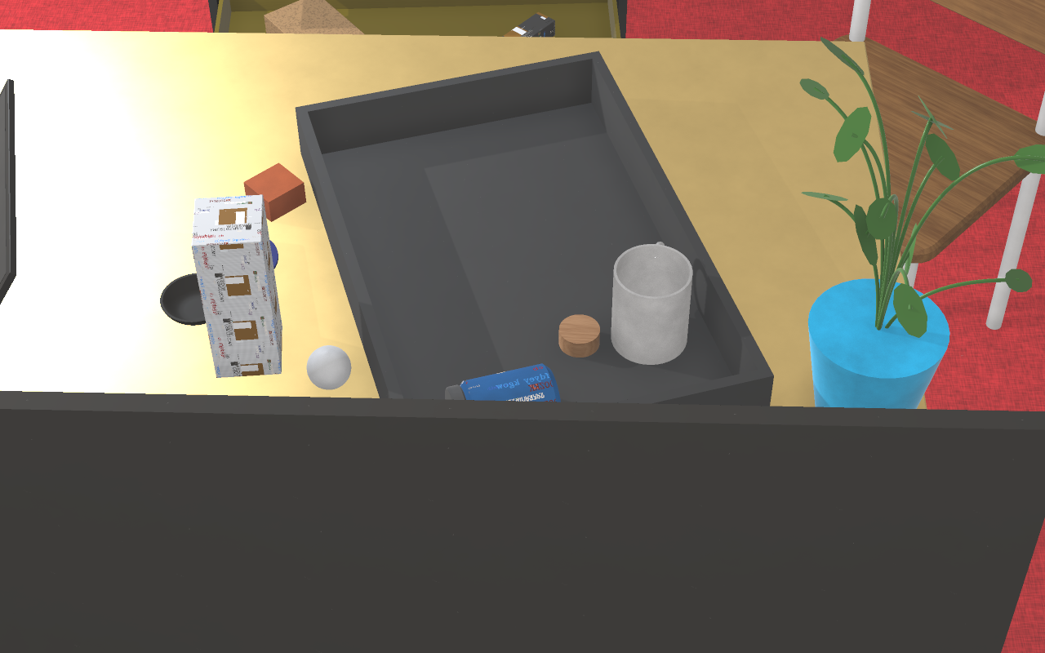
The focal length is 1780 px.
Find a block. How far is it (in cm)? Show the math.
Position in the image: (277, 190)
Opposite edges: (264, 171), (287, 212)
Size in the image = √((287 − 264)² + (212 − 171)²) = 47 px
True size ≈ 6.0 cm
Distance from the camera = focal length × true size / size in the image = 1780 × 6.0 / 47 = 227.2 cm
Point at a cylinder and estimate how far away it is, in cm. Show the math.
Position in the image: (579, 335)
Opposite edges: (579, 314), (579, 357)
Size in the image = 357 − 314 = 43 px
True size ≈ 5.1 cm
Distance from the camera = focal length × true size / size in the image = 1780 × 5.1 / 43 = 211.1 cm
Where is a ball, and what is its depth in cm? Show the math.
Position in the image: (328, 367)
Opposite edges: (319, 347), (338, 386)
Size in the image = √((338 − 319)² + (386 − 347)²) = 43 px
True size ≈ 4.8 cm
Distance from the camera = focal length × true size / size in the image = 1780 × 4.8 / 43 = 198.7 cm
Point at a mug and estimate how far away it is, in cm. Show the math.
Position in the image: (651, 317)
Opposite edges: (649, 364), (654, 244)
Size in the image = √((654 − 649)² + (364 − 244)²) = 120 px
True size ≈ 13.5 cm
Distance from the camera = focal length × true size / size in the image = 1780 × 13.5 / 120 = 200.2 cm
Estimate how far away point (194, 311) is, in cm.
207.5
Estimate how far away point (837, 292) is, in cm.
190.6
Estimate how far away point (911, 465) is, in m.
1.47
